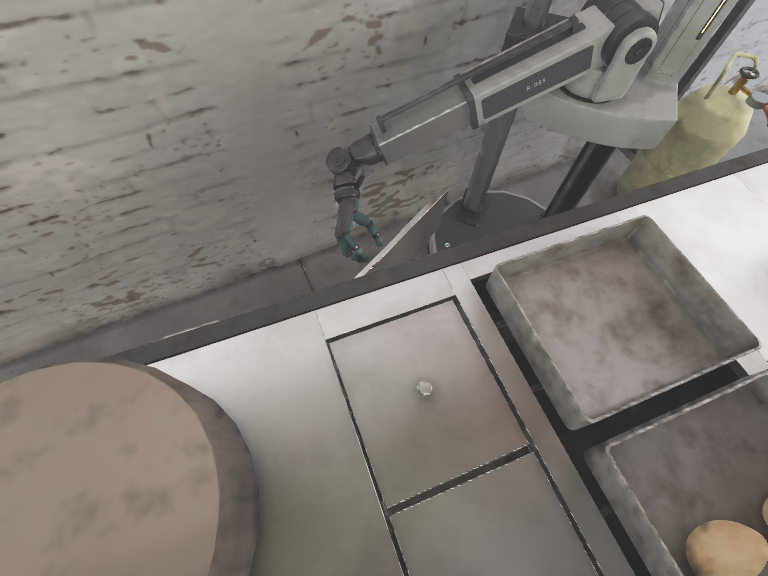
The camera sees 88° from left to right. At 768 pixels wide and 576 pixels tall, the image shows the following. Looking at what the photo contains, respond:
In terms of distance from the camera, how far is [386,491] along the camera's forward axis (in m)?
0.575

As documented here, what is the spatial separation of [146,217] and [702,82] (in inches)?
113.70

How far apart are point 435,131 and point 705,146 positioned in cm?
148.3

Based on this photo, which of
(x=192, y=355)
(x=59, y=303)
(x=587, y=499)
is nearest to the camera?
(x=587, y=499)

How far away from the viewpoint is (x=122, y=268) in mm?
1487

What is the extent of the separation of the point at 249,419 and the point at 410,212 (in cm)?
156.1

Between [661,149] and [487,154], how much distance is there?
0.976 meters

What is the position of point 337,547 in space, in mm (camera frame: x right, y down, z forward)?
(-63, 352, 535)

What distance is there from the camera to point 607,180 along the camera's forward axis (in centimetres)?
222.2

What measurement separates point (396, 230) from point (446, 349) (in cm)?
139.3

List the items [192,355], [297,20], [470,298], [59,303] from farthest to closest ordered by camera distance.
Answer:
[59,303] → [297,20] → [470,298] → [192,355]

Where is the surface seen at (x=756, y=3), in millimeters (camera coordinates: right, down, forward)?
(1732, -1322, 1833)

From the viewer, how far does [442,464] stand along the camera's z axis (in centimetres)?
59.4

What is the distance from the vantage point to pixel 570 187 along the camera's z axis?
146.7 centimetres

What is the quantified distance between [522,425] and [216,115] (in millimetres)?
1147

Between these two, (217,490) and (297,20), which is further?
(297,20)

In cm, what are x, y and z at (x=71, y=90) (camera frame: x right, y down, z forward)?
(-75.6, -47.8, 95.4)

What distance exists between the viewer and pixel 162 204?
4.363 feet

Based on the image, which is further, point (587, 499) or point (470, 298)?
point (470, 298)

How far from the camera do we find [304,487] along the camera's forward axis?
56.9 centimetres

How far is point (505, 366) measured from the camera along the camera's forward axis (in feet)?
2.176

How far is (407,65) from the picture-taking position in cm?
130.0

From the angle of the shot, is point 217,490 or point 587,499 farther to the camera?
point 587,499
